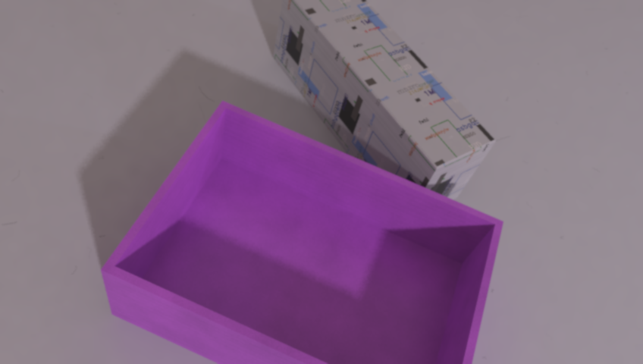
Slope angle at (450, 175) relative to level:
90°
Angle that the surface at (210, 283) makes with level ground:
0°
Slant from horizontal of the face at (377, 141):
90°
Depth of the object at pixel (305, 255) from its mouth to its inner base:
0.045 m
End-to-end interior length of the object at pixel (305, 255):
0.155 m
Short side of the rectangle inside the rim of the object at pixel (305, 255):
0.105 m
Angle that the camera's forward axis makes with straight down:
37°
